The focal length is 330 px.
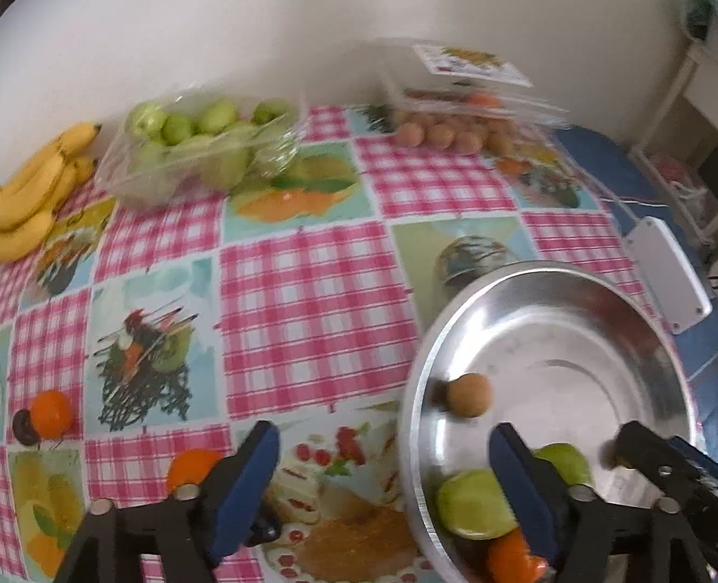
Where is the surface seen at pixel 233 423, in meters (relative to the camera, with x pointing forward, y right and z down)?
(0.171, -0.074, 0.074)

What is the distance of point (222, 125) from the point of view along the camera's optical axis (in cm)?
27.2

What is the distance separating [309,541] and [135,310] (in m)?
0.196

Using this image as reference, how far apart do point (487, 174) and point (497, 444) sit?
0.872 feet

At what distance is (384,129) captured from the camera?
12.62 inches

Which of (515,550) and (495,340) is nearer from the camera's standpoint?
(515,550)

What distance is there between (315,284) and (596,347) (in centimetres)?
21.2

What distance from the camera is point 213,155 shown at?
0.714ft

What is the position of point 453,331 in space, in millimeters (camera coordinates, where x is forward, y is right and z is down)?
(176, 52, 22)

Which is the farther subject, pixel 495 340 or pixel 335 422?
pixel 495 340

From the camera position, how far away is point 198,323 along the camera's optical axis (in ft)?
0.663

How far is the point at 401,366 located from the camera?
193 mm

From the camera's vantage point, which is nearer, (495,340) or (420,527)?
(420,527)

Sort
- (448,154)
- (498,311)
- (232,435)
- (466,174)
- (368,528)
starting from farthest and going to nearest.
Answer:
1. (448,154)
2. (466,174)
3. (498,311)
4. (232,435)
5. (368,528)

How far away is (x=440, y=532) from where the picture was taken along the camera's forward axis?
124 millimetres

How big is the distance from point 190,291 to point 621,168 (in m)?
0.554

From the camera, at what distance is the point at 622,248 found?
259mm

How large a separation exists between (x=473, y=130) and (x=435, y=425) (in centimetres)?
28.9

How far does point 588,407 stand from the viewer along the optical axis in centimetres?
18.1

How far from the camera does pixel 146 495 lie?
5.64 inches

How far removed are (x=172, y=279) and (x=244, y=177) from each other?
3.97 inches

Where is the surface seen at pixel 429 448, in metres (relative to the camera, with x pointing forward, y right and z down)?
(0.157, 0.037, 0.082)

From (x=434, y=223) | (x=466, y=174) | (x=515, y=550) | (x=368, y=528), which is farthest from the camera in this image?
(x=466, y=174)
